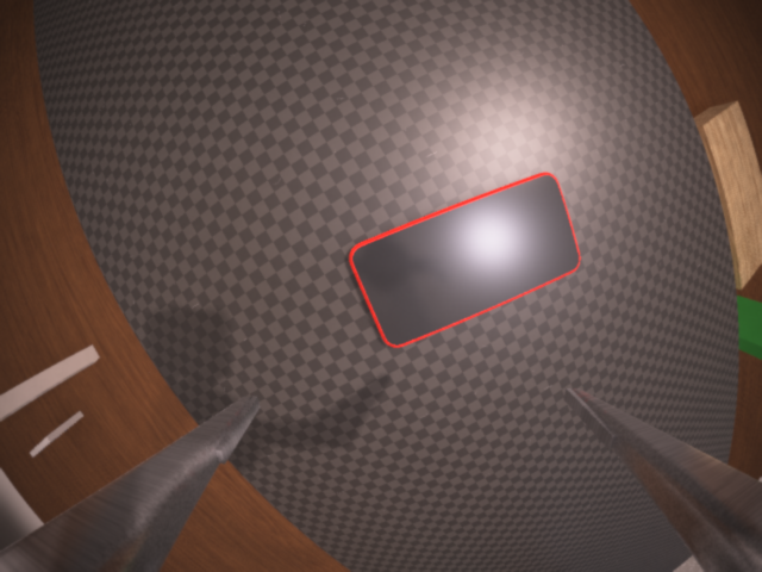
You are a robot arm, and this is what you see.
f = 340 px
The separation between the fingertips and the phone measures 122 mm.
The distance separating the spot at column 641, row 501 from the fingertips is 418 mm.
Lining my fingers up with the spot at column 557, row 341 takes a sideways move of 116 mm to the right.
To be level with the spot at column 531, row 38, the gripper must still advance 120 mm.
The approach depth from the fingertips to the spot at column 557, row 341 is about 120 mm.
